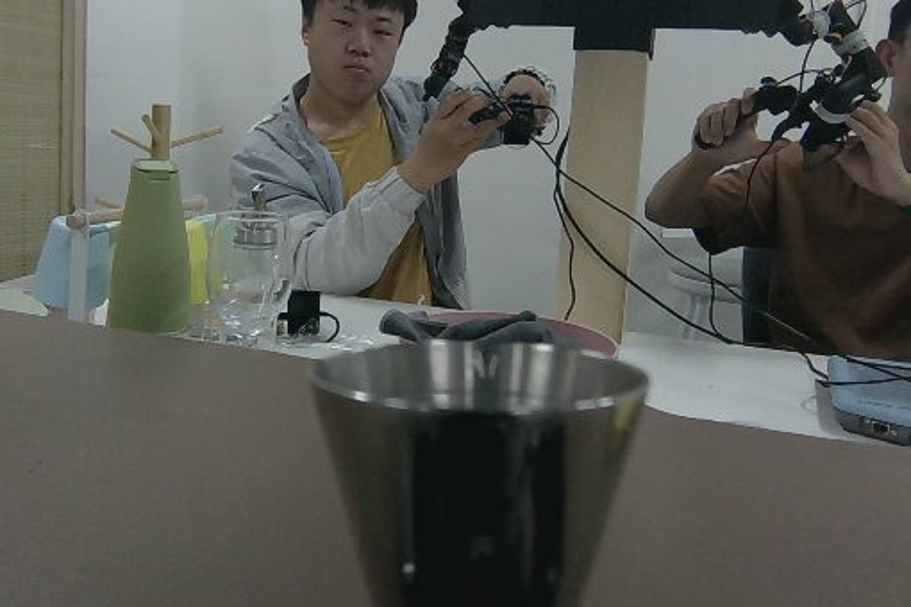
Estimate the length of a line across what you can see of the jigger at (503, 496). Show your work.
Actual size: about 7.9 cm
Endpoints: (342, 496), (611, 496)
Size in the image = 611 - 342 = 269 px
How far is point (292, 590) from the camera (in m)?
0.314
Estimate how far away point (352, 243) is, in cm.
129.9
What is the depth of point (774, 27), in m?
1.055
